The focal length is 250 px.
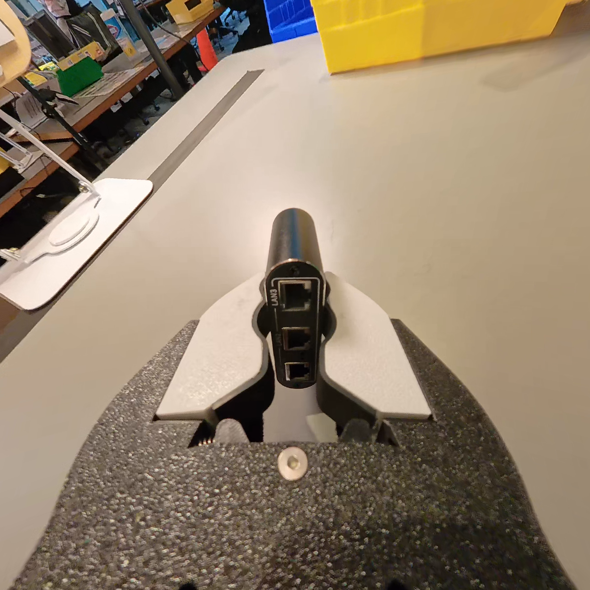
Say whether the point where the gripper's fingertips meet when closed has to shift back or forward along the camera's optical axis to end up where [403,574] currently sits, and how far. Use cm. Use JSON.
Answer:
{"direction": "back", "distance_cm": 10.6}

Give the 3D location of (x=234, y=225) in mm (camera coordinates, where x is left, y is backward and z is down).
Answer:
(66, -268, -75)

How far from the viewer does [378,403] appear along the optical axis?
6.5 cm

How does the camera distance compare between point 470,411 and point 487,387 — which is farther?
point 487,387

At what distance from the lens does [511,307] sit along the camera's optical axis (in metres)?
0.152

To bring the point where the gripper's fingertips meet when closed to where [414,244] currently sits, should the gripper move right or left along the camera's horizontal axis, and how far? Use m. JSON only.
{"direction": "right", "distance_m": 0.094}

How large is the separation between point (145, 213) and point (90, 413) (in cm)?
24.9

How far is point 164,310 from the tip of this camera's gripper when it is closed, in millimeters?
153

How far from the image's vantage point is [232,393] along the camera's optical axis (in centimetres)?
6.7

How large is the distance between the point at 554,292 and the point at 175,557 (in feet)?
0.693

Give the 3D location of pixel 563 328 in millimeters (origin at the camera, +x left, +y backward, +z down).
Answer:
(-150, -139, 19)

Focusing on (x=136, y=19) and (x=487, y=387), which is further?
(x=136, y=19)

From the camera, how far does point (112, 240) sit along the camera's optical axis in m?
0.321

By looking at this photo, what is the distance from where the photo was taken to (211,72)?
0.580 m

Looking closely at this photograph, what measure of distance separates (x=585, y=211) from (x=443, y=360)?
0.147 metres

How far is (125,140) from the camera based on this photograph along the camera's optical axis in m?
2.863

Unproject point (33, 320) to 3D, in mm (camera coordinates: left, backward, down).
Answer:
(295, -280, 29)

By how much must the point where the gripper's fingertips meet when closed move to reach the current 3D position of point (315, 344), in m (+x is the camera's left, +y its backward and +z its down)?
(-0.009, 0.041, 0.030)

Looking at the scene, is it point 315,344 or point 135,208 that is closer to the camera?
point 315,344

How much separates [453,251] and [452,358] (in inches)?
3.19

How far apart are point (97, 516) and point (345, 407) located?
56mm

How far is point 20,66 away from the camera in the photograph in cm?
30.2

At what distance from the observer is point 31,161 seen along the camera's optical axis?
1.211m

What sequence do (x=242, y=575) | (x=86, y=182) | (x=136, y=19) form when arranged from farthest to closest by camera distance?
(x=136, y=19), (x=86, y=182), (x=242, y=575)

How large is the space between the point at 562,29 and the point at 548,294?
1.171ft

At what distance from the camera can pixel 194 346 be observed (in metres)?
0.082

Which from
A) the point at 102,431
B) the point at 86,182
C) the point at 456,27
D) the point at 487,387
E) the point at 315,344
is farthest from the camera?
the point at 86,182
